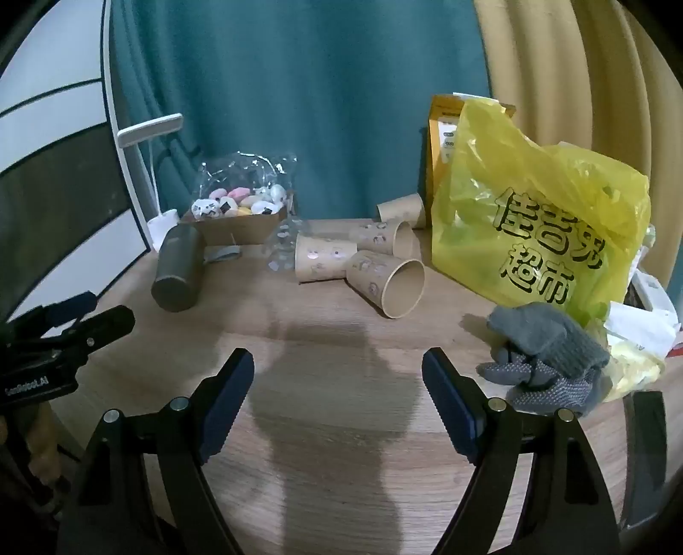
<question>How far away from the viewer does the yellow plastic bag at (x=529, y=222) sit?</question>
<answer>About 258 millimeters.</answer>
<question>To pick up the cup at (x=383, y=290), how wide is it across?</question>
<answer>About 62 millimeters.</answer>
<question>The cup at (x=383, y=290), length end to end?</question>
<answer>About 99 millimeters.</answer>
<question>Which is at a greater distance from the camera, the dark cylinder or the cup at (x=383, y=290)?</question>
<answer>The dark cylinder.</answer>
